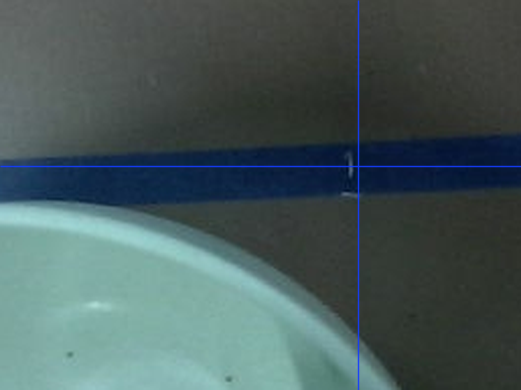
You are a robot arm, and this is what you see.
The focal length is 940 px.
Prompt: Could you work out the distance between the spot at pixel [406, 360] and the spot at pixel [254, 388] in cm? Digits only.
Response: 3.0

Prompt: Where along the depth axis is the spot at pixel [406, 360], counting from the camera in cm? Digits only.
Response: 18.1

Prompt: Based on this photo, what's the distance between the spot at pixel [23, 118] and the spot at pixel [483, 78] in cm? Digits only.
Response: 8.6

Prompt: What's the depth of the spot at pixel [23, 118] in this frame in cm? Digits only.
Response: 18.3

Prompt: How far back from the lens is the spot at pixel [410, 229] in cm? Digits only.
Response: 17.6

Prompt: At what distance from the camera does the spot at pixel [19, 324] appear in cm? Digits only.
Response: 18.4

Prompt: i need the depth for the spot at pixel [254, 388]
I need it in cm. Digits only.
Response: 18.1

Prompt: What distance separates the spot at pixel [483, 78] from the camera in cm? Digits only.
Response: 16.9

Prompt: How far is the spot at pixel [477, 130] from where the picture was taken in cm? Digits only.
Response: 17.1

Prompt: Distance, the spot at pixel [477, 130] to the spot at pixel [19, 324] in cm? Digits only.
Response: 9.5

